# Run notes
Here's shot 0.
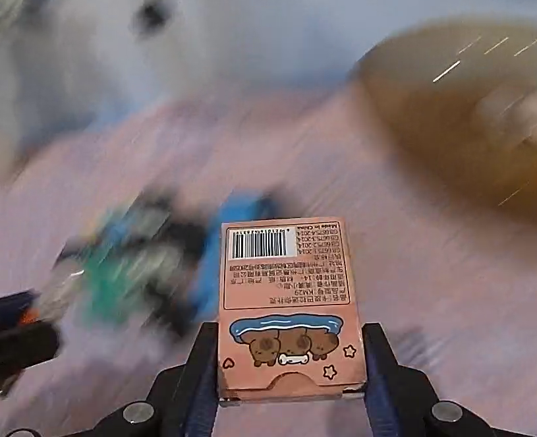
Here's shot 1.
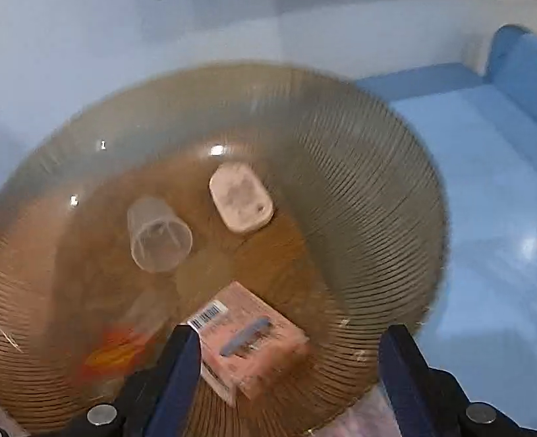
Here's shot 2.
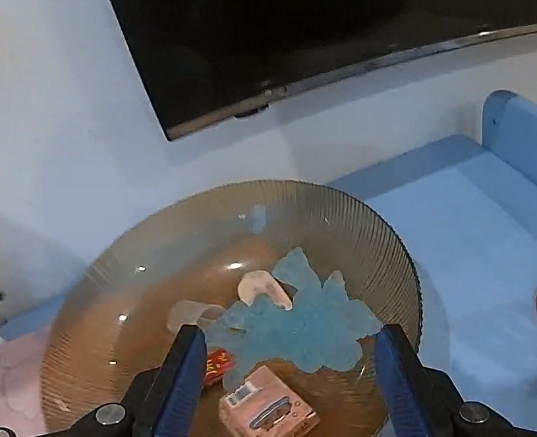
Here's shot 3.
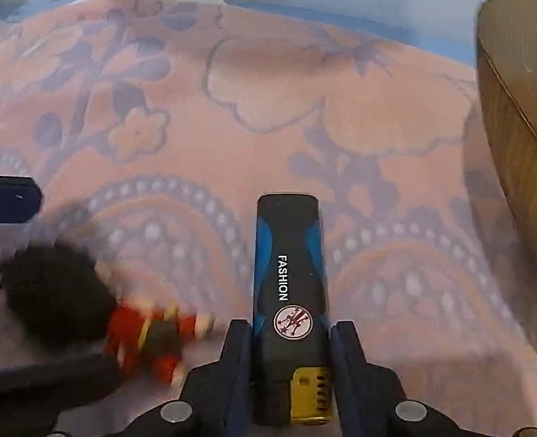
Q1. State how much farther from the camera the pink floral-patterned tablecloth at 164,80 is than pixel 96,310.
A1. 3.3 inches

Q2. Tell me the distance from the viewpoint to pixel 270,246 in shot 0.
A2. 4.6 inches

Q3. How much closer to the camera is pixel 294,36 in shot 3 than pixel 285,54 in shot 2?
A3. 1.5 inches

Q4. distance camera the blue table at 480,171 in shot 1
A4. 11.9 inches

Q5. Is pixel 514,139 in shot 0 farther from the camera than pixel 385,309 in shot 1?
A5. yes

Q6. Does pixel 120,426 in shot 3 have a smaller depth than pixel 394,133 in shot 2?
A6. yes

